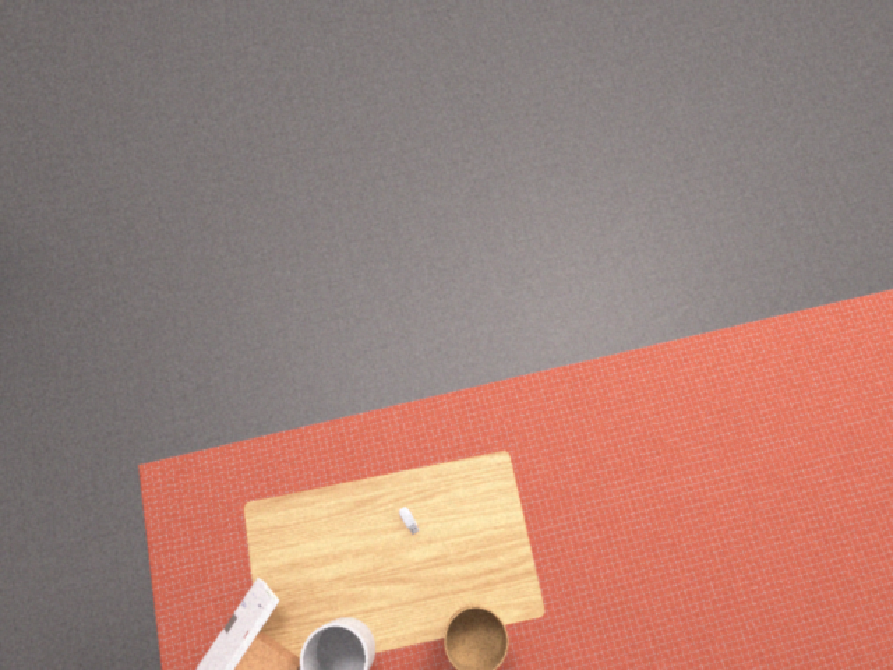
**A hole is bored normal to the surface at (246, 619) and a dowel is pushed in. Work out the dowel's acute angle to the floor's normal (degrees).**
55 deg

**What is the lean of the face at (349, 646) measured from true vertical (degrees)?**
90 deg

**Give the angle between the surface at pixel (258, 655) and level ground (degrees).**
0 deg

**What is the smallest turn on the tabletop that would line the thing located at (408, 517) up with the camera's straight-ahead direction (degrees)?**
34 deg

